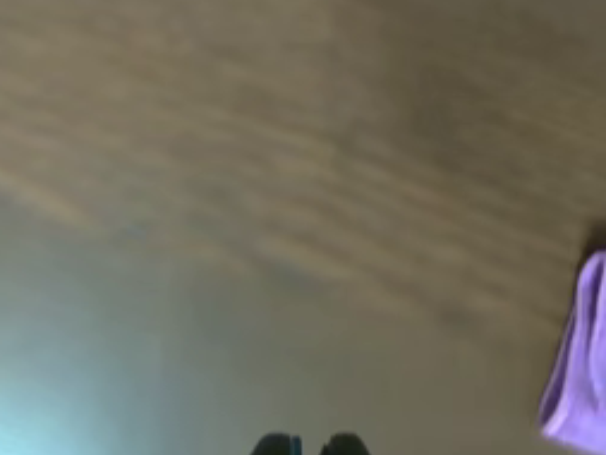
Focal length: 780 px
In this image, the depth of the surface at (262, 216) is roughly 36.4 cm.
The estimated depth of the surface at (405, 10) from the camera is 37.8 cm.
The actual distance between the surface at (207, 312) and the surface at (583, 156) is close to 19.9 cm.
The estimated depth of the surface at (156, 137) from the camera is 36.0 cm.
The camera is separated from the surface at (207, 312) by 35.9 cm.
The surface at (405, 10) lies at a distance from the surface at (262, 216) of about 12.3 cm.
